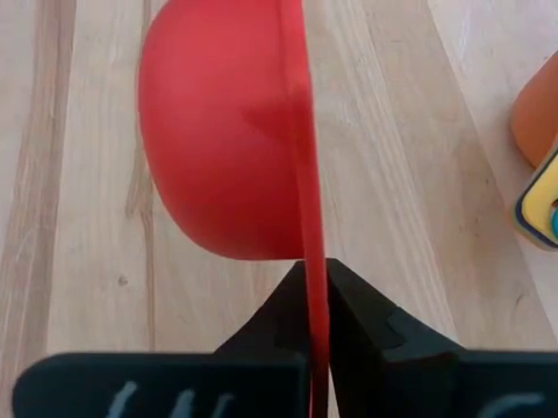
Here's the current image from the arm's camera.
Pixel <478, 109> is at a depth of 8.7 inches.
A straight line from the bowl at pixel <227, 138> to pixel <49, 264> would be 5.7 inches long.
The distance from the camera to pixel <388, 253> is 7.3 inches.
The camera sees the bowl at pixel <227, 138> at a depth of 2.9 inches.
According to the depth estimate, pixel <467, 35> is 9.6 inches from the camera.
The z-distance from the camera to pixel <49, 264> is 6.8 inches.
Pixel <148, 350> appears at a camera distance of 6.4 inches.
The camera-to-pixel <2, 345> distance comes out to 6.3 inches.
